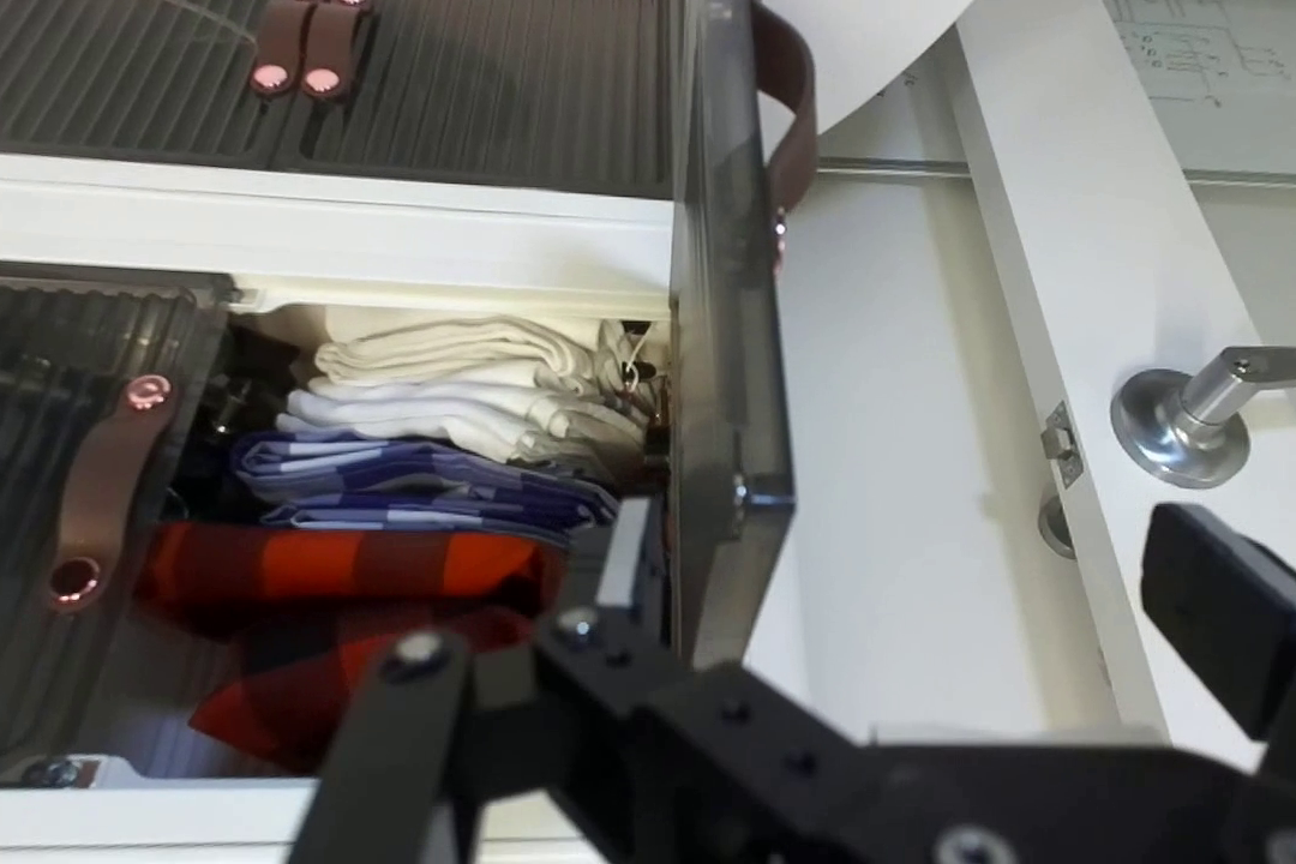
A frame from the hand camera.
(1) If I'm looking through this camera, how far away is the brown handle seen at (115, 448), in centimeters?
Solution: The brown handle seen at (115, 448) sits about 30.4 cm away.
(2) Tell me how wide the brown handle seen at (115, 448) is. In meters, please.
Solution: Close to 0.022 m.
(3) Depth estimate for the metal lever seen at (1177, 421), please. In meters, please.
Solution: 0.571 m, roughly.
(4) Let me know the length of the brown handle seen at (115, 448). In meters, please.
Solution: around 0.090 m
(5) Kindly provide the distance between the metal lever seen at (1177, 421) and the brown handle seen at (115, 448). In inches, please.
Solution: ~22.4 in
